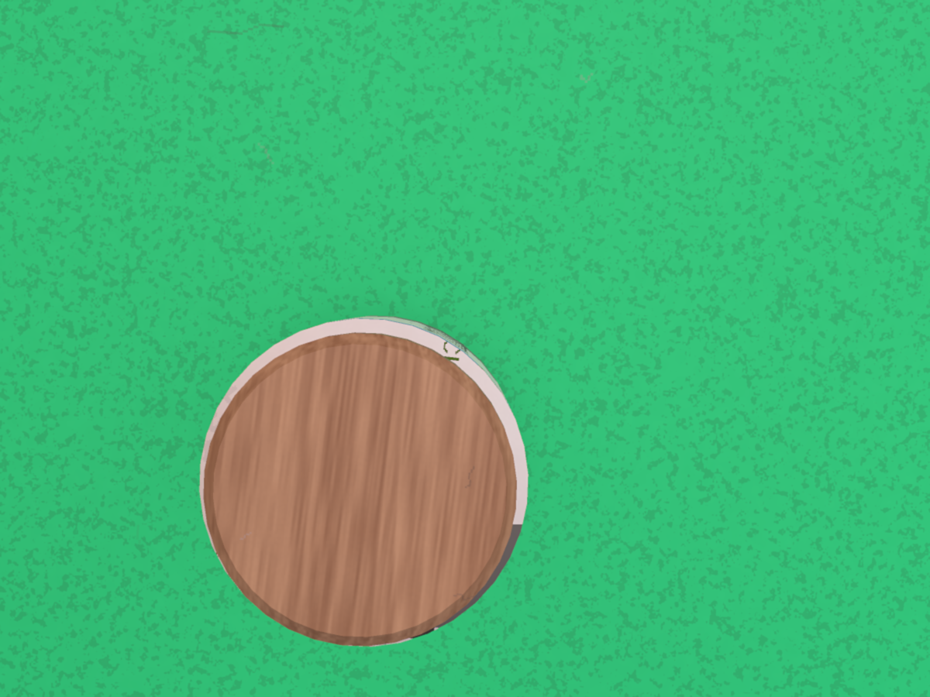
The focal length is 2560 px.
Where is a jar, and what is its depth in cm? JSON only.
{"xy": [364, 481], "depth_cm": 47.0}
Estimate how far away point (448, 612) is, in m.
0.471
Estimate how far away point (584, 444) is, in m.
0.583
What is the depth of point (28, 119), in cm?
58.1
